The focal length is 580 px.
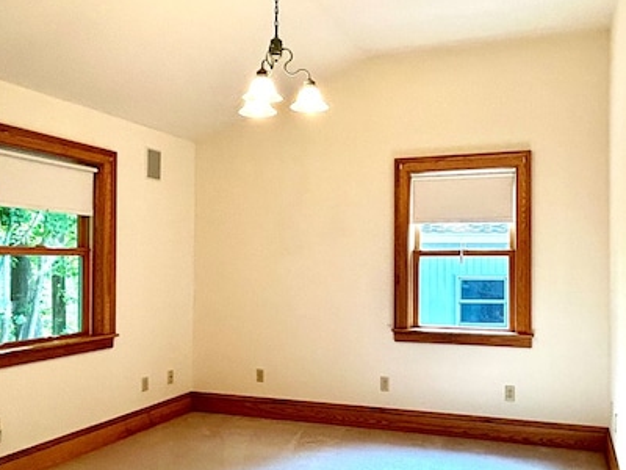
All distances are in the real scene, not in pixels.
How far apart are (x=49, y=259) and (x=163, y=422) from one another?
1.69 meters

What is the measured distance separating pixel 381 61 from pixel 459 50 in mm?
643

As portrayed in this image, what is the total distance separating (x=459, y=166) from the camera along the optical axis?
4.45 m

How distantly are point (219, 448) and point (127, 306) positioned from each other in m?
1.33

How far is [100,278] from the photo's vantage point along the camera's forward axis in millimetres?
4463

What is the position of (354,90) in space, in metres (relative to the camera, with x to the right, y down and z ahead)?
(0.35, -1.20, 4.84)

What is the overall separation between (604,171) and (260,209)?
9.25 feet

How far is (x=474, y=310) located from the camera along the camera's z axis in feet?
14.8

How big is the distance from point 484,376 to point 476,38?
2.57 meters

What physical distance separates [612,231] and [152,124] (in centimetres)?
362

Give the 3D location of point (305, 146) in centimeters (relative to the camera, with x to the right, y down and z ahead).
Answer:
(-5, -76, 502)

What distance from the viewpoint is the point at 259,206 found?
17.0ft

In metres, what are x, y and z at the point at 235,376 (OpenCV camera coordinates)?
(-0.69, 1.28, 5.23)

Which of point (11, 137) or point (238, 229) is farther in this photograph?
point (238, 229)

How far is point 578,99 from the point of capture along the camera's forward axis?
414 cm

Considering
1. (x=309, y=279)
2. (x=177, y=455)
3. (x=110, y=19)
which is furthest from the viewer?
(x=309, y=279)

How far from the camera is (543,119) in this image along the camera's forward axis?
4.23m

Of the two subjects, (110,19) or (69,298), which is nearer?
(110,19)

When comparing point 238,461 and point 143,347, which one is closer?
point 238,461

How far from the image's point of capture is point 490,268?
14.6ft

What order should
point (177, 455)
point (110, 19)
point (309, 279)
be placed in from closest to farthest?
1. point (110, 19)
2. point (177, 455)
3. point (309, 279)

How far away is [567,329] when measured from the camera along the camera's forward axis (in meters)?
4.13

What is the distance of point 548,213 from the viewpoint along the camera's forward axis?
421 cm
